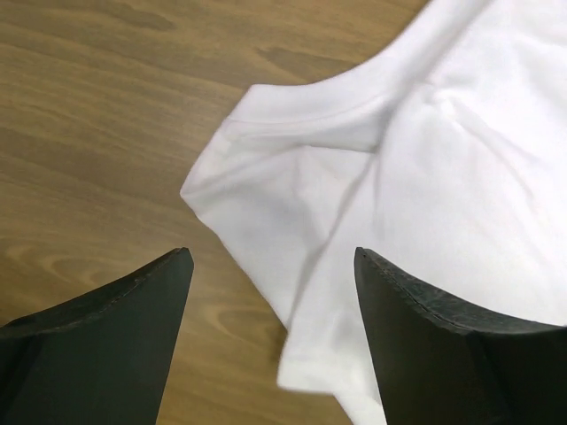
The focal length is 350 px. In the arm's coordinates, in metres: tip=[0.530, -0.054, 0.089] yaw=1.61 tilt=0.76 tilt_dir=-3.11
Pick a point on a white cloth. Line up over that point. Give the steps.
White cloth: pixel (422, 157)
Going straight down, the gripper lands at: (276, 228)
Offset right in the image ≈ 0.087 m
Offset up in the image ≈ 0.044 m
Image right, in the arm's axes = (cos(yaw), sin(yaw)) = (cos(1.61), sin(1.61)) = (-0.039, 0.999)
Image up, in the arm's axes = (-sin(yaw), cos(yaw)) = (-0.999, -0.039)
Move = offset right × image right + offset up × image up = 0.087 × (-0.039, 0.999) + 0.044 × (-0.999, -0.039) = (-0.047, 0.085) m
Goal = tip + move = (0.530, -0.054) + (-0.047, 0.085) = (0.483, 0.031) m
Distance to move = √((-0.047)² + 0.085²) = 0.097 m
Already lined up (within 0.02 m)? 0.097 ≥ 0.02, so no
